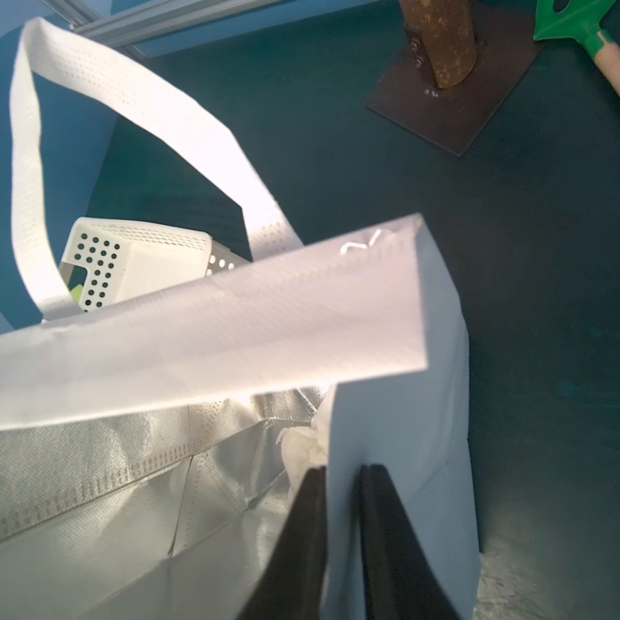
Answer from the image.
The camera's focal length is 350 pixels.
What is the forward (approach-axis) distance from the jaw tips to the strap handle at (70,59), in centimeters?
10.4 centimeters
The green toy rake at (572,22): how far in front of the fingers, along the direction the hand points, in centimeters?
33.1 centimeters
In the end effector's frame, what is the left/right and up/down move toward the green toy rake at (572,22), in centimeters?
right 21.4 centimeters and up 15.5 centimeters
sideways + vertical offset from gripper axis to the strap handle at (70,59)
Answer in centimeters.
left 11.4 centimeters and up 10.5 centimeters
